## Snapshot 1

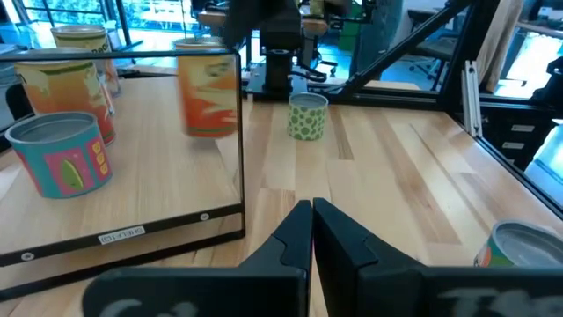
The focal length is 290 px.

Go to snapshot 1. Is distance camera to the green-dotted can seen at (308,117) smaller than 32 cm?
no
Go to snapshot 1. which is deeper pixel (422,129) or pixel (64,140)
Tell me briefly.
Pixel (422,129), it's more distant.
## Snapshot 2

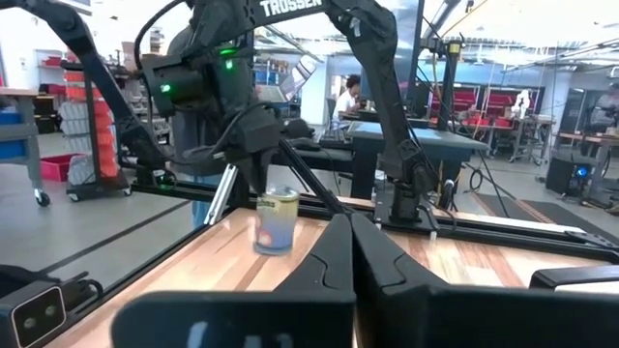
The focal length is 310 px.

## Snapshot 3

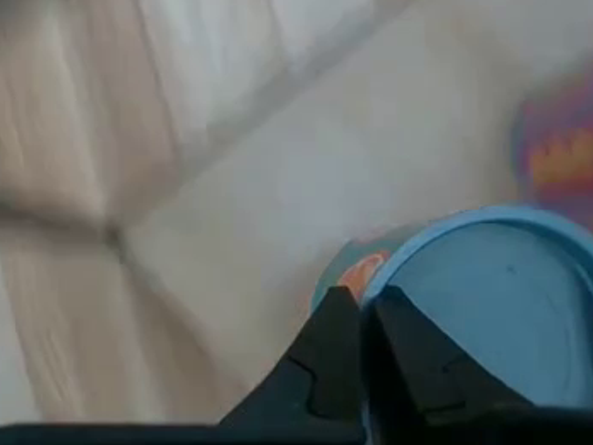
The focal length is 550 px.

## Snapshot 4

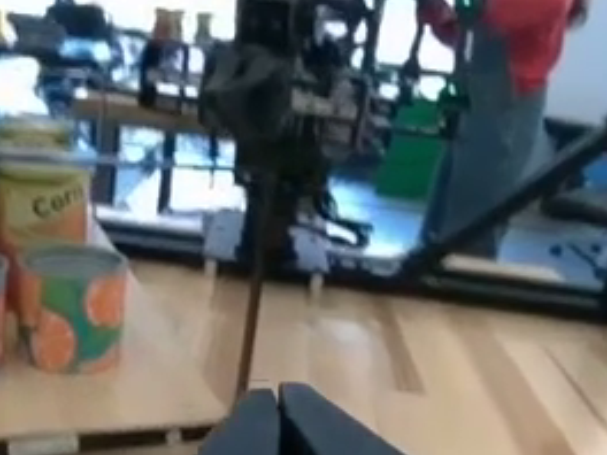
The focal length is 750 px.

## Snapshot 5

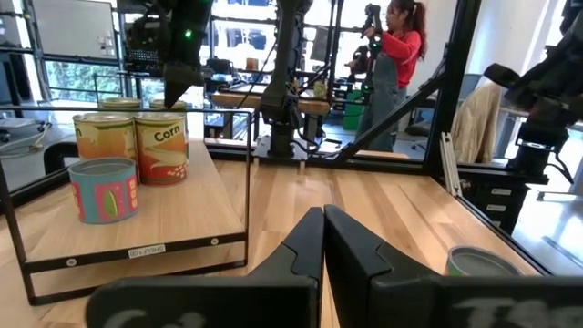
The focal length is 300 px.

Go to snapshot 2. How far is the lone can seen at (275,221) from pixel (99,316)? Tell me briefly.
Around 25.1 cm.
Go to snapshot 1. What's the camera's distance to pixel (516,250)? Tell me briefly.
I'd estimate 23.3 cm.
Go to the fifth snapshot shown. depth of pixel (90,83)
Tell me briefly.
Its depth is about 372.7 cm.
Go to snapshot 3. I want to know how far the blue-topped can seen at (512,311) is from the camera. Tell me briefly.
11.3 cm.
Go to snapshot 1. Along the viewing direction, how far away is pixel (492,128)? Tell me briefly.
It's roughly 60.3 cm from the lens.
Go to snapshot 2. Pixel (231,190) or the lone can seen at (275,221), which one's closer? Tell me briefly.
It looks like the lone can seen at (275,221) is nearer.
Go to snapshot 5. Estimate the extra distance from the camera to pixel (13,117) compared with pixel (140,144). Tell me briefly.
That's about 299.4 cm.
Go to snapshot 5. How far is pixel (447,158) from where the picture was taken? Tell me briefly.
It's about 63.5 cm away.
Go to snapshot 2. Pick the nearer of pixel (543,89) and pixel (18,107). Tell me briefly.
Pixel (18,107), I think.
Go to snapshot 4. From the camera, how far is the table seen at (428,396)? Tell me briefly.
56.3 cm or so.
